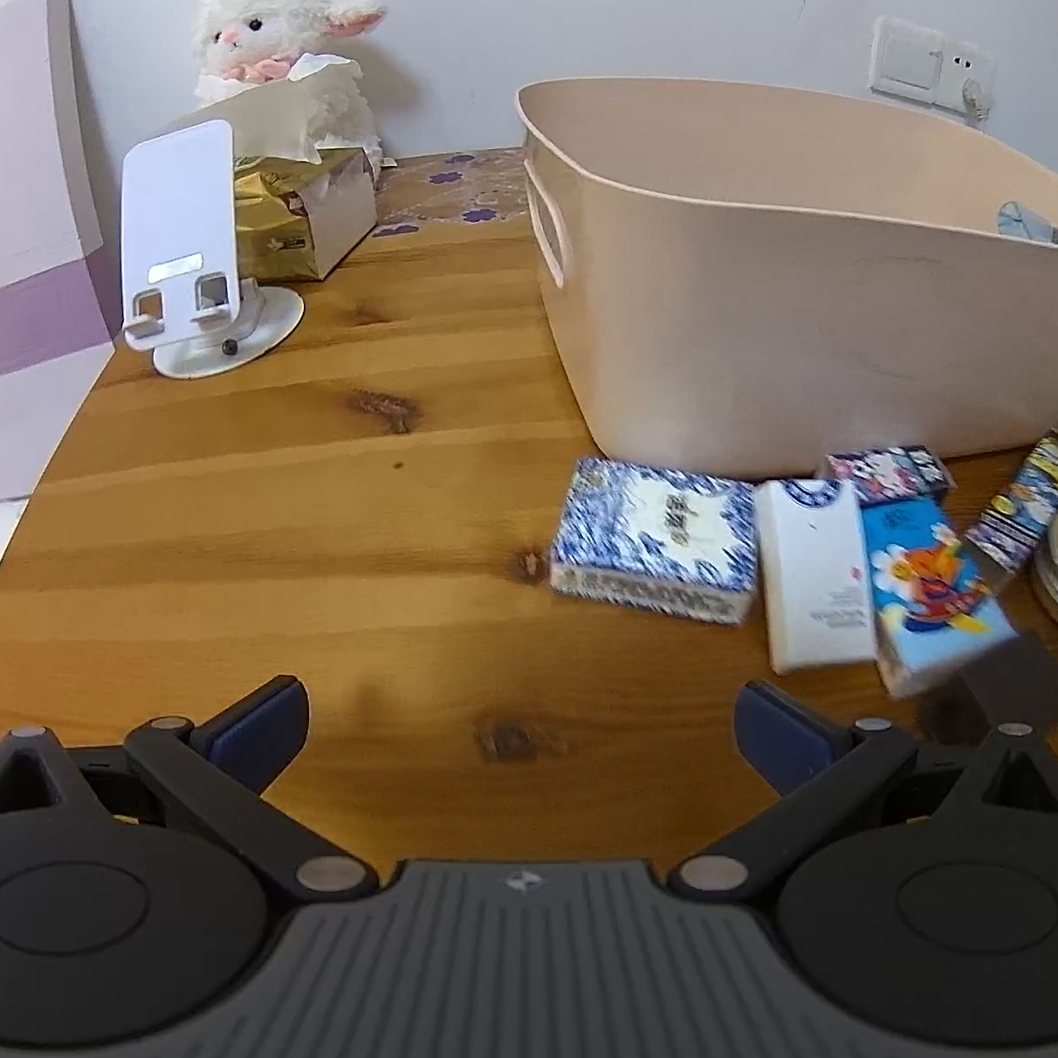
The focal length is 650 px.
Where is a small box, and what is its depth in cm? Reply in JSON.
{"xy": [656, 539], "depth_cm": 19.8}
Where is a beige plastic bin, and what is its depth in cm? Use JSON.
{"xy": [777, 278], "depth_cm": 17.1}
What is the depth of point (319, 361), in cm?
31.1
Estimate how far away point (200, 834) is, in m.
0.068
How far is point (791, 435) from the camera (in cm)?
22.6
